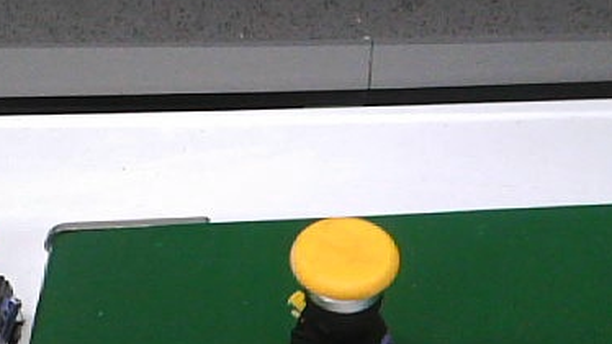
For a two-finger grasp, how wide is the yellow button at (342, 258), in centimeters? 3.8 cm
